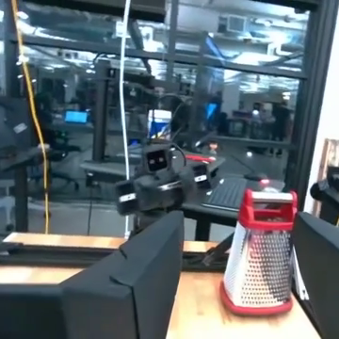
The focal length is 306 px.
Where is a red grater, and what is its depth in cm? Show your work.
Location: (259, 249)
Edge pixels: (255, 314), (262, 192)
Apparent size = √((262 - 255)² + (314 - 192)²) = 122 px
Actual size ≈ 25.3 cm
Depth = focal length · actual size / apparent size = 306 · 25.3 / 122 = 63.5 cm
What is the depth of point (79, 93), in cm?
335.0
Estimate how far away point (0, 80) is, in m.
3.090
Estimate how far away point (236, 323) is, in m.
0.609
